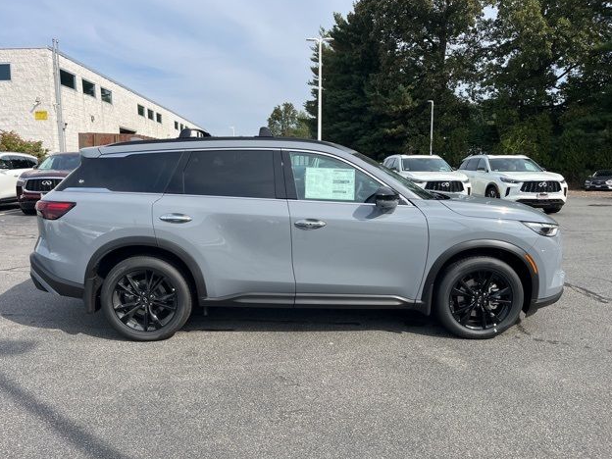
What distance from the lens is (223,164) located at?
401 centimetres

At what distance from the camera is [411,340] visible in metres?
3.98

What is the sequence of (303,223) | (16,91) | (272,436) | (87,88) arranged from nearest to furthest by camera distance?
1. (272,436)
2. (303,223)
3. (16,91)
4. (87,88)

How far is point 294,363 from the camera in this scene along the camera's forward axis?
11.7 ft

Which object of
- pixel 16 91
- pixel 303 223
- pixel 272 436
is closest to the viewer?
pixel 272 436

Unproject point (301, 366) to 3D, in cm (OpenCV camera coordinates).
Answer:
(-3, 107, 351)

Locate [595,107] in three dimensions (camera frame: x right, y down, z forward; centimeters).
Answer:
(1923, -810, 2976)

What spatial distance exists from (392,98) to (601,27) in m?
14.5

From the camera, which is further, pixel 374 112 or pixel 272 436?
pixel 374 112

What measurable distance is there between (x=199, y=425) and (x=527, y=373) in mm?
2415

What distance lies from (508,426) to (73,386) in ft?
9.62

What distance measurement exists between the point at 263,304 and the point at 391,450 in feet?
5.76

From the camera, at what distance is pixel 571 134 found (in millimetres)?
29449

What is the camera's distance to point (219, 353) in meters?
3.73

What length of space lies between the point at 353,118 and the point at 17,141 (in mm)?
26343

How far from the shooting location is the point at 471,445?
8.38 ft

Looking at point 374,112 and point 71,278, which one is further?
point 374,112

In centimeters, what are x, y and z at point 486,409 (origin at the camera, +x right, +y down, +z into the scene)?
(118, 117, 291)

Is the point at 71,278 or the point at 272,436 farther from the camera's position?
the point at 71,278

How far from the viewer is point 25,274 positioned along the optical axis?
6224 mm

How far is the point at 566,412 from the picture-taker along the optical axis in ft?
9.43

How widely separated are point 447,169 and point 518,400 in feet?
35.7

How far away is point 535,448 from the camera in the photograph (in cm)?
252
